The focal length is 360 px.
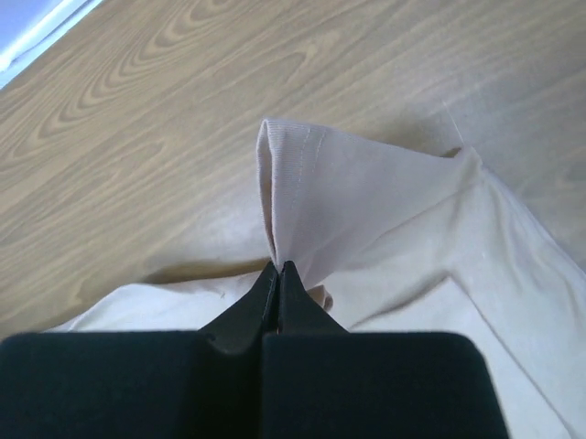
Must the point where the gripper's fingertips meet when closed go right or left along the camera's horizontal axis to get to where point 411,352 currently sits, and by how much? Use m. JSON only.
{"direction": "right", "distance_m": 0.017}

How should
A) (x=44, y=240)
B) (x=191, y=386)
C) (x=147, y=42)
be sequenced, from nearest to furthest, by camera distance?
(x=191, y=386) < (x=147, y=42) < (x=44, y=240)

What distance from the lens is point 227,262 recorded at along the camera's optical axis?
1.081 feet

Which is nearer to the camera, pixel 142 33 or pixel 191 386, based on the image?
pixel 191 386

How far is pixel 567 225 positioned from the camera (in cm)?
23.9

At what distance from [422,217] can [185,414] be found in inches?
10.12

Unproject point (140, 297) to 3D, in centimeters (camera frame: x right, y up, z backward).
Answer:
(-16.1, -7.9, -37.1)

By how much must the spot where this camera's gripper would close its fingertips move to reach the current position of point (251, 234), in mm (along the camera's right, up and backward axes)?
(-33, 8, -167)

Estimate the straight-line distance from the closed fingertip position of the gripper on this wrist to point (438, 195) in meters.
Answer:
0.16

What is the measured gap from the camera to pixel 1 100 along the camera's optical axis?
0.38 metres

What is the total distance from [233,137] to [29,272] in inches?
12.36

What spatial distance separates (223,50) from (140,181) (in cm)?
14.5

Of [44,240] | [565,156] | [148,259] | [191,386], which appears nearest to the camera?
[191,386]

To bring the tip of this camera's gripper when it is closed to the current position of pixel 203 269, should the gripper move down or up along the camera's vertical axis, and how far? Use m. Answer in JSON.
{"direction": "down", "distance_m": 0.026}

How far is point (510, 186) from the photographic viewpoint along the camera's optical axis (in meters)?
0.24

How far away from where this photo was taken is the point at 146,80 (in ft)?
1.04

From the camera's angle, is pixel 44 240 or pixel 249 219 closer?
pixel 249 219

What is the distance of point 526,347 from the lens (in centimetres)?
26.2

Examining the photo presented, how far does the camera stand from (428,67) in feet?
0.81

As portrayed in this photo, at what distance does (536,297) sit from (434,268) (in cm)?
7.1

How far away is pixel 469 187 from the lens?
0.25 meters

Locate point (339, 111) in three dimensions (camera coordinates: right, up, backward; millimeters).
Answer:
(33, 84, -272)

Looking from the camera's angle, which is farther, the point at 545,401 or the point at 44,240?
the point at 44,240

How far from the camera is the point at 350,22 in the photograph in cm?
25.7

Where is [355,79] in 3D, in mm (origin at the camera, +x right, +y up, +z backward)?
(44, 105, -264)

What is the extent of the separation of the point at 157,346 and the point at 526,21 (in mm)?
285

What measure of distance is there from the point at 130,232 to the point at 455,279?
0.30 meters
